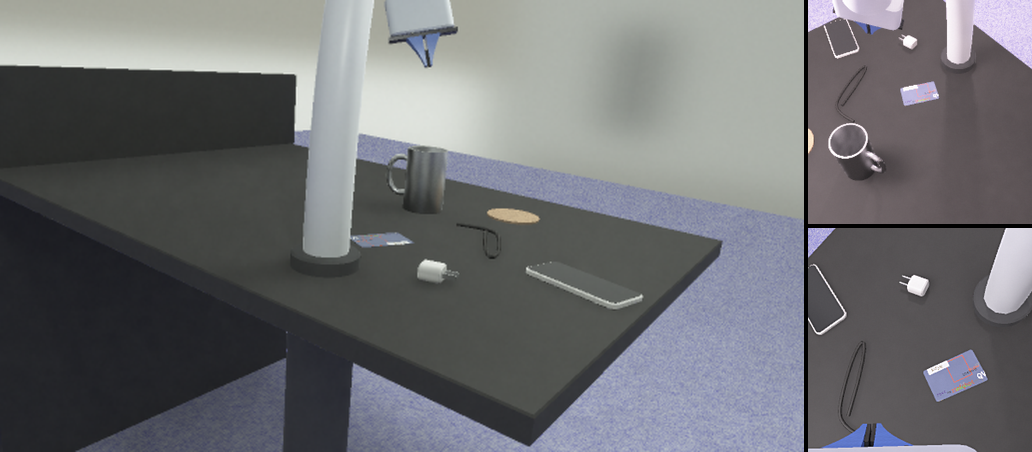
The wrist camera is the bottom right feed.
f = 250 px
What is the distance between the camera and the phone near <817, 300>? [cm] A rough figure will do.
46
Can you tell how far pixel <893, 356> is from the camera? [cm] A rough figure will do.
42
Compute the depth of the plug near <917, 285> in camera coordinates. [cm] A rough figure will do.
43
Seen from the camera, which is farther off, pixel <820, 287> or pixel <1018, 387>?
pixel <820, 287>
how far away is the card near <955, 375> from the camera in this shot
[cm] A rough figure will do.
40
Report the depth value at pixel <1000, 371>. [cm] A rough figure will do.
40
